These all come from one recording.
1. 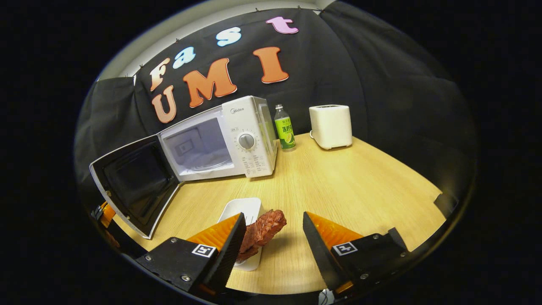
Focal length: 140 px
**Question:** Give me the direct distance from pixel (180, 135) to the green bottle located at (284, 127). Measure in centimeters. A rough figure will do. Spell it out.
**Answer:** Forty centimetres

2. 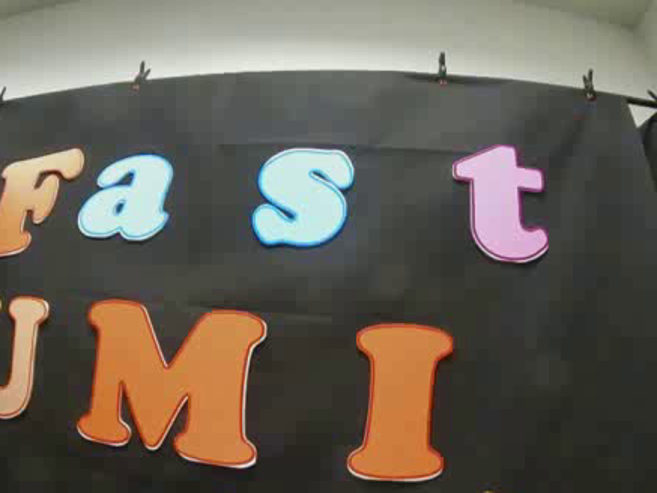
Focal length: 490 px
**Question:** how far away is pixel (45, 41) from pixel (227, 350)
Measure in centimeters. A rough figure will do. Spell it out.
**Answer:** Two hundred twelve centimetres

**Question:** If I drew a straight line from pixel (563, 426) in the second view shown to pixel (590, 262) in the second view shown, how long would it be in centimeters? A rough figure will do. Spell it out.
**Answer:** Thirty-five centimetres

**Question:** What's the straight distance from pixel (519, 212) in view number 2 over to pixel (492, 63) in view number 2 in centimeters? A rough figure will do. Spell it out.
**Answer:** One hundred twenty centimetres

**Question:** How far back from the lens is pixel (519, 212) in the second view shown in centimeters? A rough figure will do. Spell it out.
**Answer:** Eighty-five centimetres

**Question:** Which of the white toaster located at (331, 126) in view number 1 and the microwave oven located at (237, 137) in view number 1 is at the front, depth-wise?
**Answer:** The microwave oven

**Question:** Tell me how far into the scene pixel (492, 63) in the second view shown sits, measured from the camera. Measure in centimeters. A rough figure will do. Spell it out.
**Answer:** One hundred seventy-two centimetres

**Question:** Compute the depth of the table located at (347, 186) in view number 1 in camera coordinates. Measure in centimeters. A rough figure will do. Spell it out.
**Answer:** Twenty-six centimetres

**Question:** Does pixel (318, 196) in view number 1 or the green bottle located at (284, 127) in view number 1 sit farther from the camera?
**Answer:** The green bottle located at (284, 127) in view number 1

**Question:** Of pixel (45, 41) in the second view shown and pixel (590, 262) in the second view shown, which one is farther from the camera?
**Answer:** Pixel (45, 41) in the second view shown

